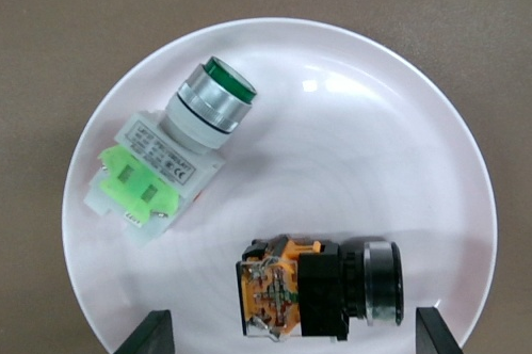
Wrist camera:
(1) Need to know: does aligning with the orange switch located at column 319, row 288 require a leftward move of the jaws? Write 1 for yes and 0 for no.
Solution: 0
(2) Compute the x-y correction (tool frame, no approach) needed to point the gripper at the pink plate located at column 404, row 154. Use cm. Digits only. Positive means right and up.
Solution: (+4.8, +6.2)
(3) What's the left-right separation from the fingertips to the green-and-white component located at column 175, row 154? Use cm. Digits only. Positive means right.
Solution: -4.5
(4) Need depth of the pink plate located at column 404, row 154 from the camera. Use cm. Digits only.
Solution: 18.3
